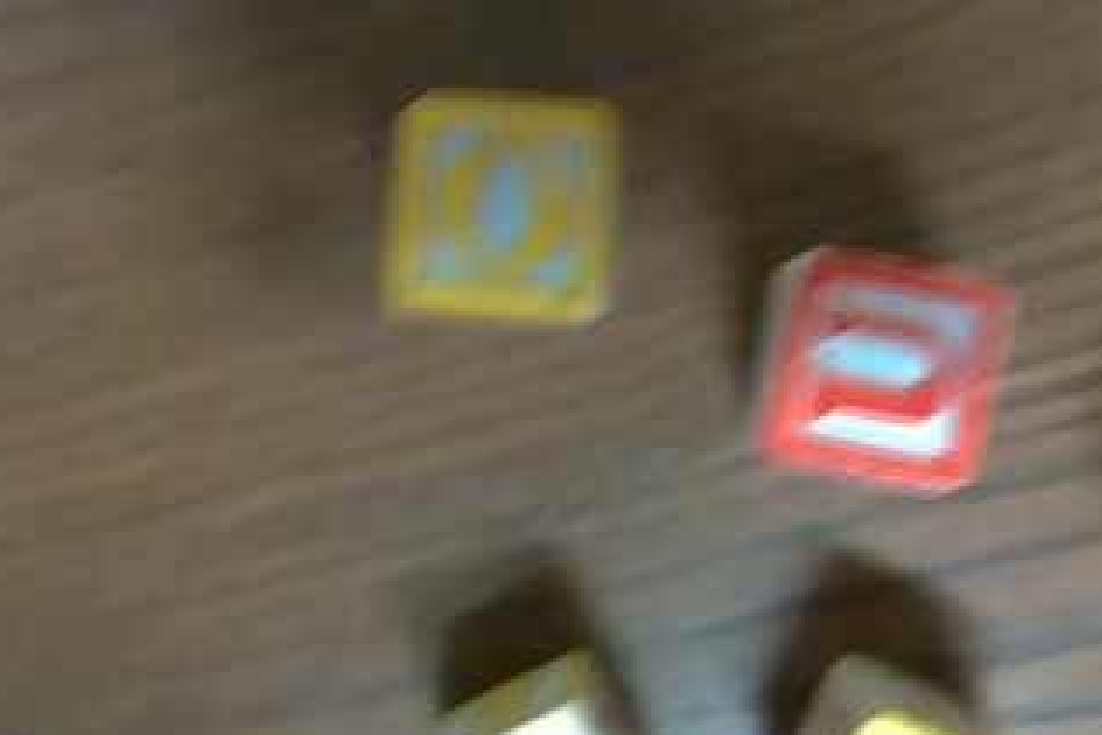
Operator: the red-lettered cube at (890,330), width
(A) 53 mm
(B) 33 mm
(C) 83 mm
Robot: B
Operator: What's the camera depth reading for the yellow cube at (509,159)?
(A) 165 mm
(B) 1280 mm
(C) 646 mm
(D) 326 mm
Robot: A
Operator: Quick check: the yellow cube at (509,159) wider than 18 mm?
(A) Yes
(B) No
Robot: A
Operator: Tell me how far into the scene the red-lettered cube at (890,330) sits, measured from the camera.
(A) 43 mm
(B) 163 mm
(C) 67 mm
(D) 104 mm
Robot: B
